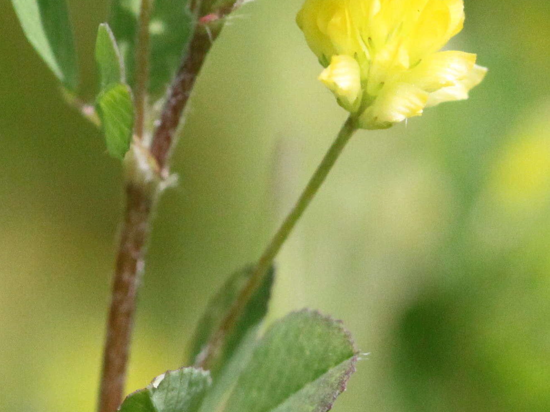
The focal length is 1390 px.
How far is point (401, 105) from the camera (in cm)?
6.0
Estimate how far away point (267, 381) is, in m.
0.066
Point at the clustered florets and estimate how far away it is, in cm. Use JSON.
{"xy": [389, 38], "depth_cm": 6.1}
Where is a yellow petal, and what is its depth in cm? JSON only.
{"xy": [442, 70], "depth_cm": 6.0}
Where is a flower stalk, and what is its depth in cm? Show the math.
Position in the image: (276, 244)
Opposite edges: (201, 366), (354, 119)
Size in the image = sqrt((354 - 201)^2 + (366 - 119)^2) = 291 px
Real size ≈ 1.3 cm
Distance = focal length * real size / size in the image = 1390 * 1.3 / 291 = 6.2 cm
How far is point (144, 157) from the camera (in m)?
0.064
